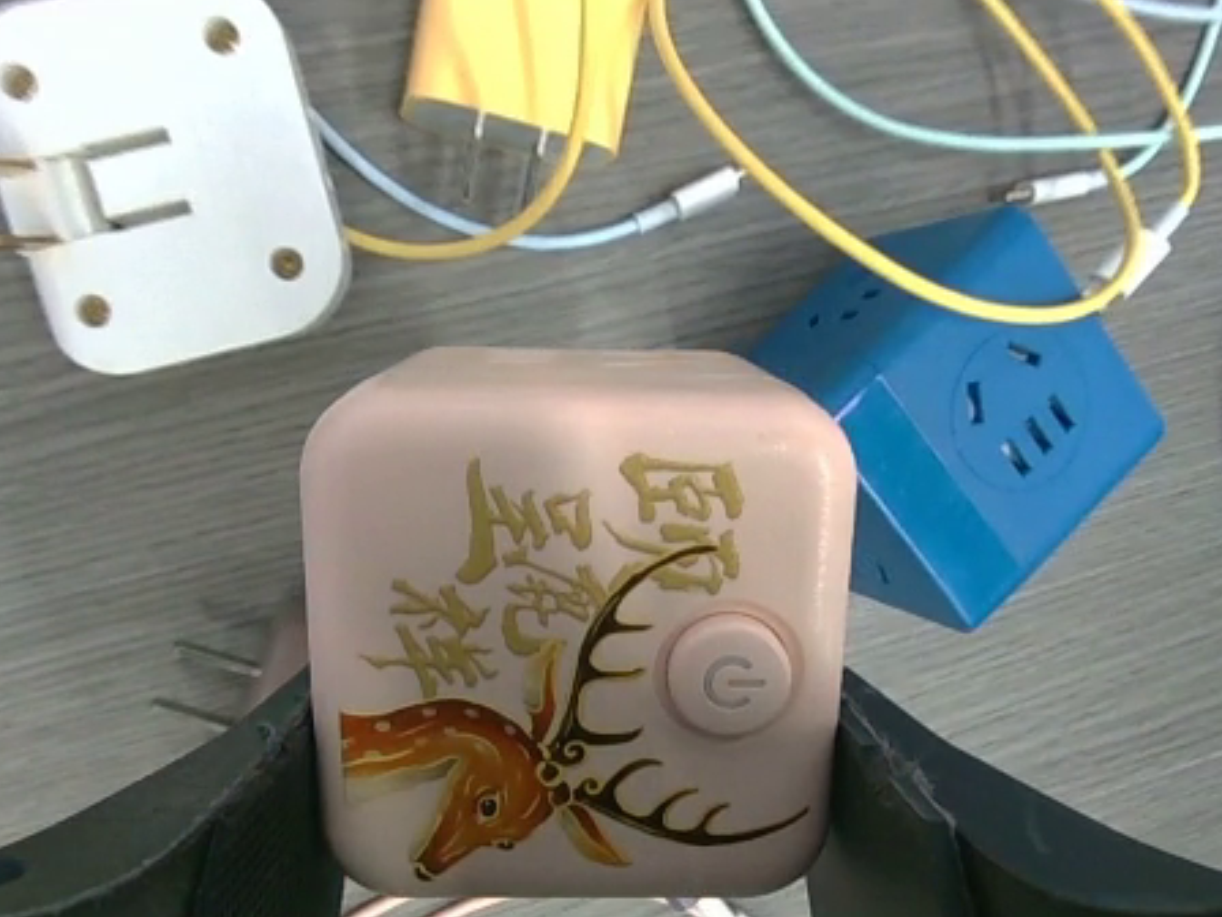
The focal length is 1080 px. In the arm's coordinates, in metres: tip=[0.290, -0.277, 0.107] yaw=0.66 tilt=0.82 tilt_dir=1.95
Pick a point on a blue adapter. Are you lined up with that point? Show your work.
Blue adapter: at (996, 432)
Where the gripper would land, going straight down: (589, 677)
Gap right in the picture ≈ 0.088 m
Gap up in the picture ≈ 0.034 m
Picture right, in the arm's axes = (cos(yaw), sin(yaw)) = (cos(0.66), sin(0.66)) = (0.790, 0.613)
Picture up, in the arm's axes = (-sin(yaw), cos(yaw)) = (-0.613, 0.790)
Move = gap right * picture right + gap up * picture up = 0.088 * (0.790, 0.613) + 0.034 * (-0.613, 0.790) = (0.049, 0.081) m
New position = tip + move = (0.290, -0.277) + (0.049, 0.081) = (0.339, -0.196) m
Distance to move = sqrt(0.049^2 + 0.081^2) = 0.095 m
Lined up (within 0.02 m)? 0.095 >= 0.02, so no
